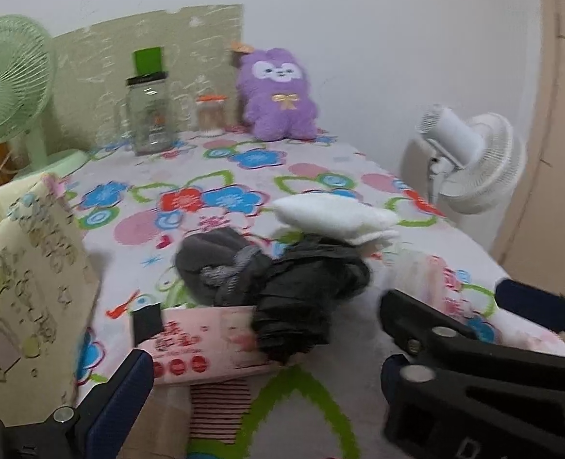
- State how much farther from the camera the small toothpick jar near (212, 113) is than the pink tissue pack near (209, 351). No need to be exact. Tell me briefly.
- About 0.39 m further away.
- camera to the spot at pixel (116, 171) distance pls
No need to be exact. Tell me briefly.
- 0.41 m from the camera.
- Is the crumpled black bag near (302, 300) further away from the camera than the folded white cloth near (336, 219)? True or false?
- False.
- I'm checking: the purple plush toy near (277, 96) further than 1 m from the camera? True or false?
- False.
